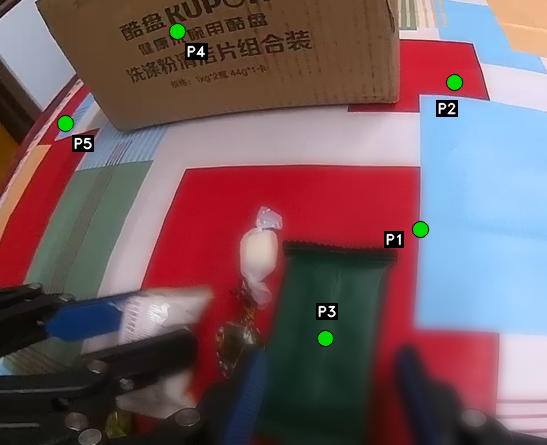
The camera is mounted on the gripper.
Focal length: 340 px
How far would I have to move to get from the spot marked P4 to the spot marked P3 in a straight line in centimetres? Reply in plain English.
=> Best guess: 18.9 centimeters.
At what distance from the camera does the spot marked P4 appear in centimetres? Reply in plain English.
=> Looks like 18.2 centimeters.
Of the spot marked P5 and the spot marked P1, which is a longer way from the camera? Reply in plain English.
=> the spot marked P5
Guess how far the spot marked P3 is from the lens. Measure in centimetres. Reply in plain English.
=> Depth: 13.2 centimeters.
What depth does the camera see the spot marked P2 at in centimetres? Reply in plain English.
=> Estimated at 20.3 centimeters.
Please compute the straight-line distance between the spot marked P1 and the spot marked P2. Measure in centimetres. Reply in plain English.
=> Best guess: 12.7 centimeters.
